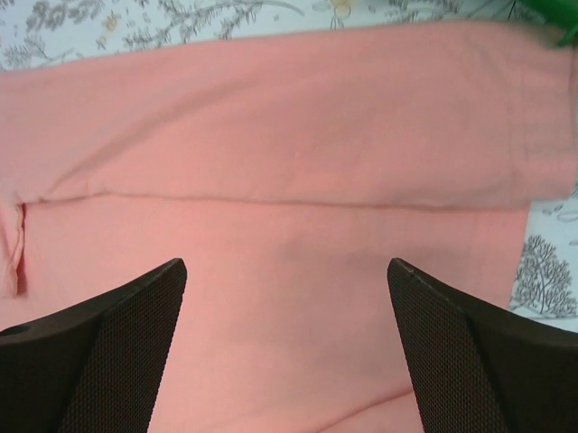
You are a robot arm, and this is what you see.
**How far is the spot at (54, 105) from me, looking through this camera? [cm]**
29 cm

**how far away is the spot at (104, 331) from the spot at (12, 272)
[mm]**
332 mm

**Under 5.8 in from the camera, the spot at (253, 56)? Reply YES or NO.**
NO

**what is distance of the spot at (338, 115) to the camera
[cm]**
21 cm

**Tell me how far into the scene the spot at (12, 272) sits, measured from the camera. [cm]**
33 cm

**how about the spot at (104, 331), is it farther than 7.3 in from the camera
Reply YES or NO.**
NO

